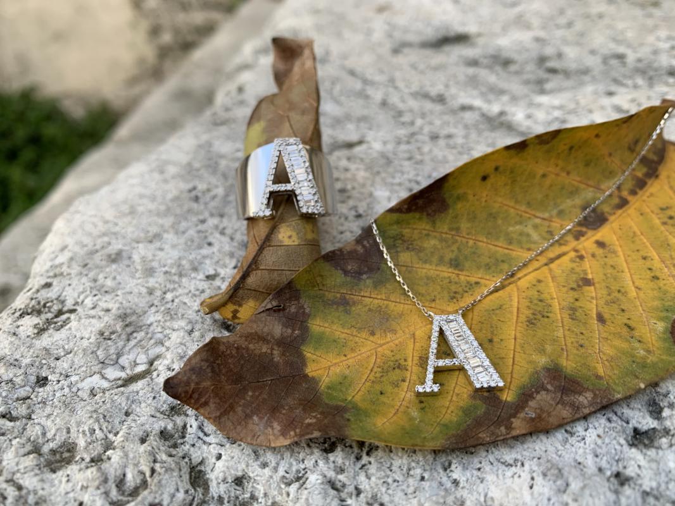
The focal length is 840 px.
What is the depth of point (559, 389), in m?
0.149
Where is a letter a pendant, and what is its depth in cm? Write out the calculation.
Location: (461, 356)
Opposite edges: (433, 316), (484, 389)
Size in pixels = √((484 - 433)² + (389 - 316)²) = 89 px
Physical size ≈ 1.7 cm
Distance = focal length × physical size / size in pixels = 840 × 1.7 / 89 = 16.0 cm
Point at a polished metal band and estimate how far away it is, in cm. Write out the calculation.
Location: (296, 184)
Opposite edges: (237, 181), (332, 179)
Size in pixels = √((332 - 237)² + (181 - 179)²) = 95 px
Physical size ≈ 2.1 cm
Distance = focal length × physical size / size in pixels = 840 × 2.1 / 95 = 18.6 cm
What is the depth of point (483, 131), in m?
0.218
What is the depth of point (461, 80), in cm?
24.0
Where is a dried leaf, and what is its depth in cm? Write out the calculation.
Location: (286, 226)
Opposite edges: (246, 320), (302, 40)
Size in pixels = √((302 - 246)² + (320 - 40)²) = 286 px
Physical size ≈ 6.1 cm
Distance = focal length × physical size / size in pixels = 840 × 6.1 / 286 = 17.9 cm
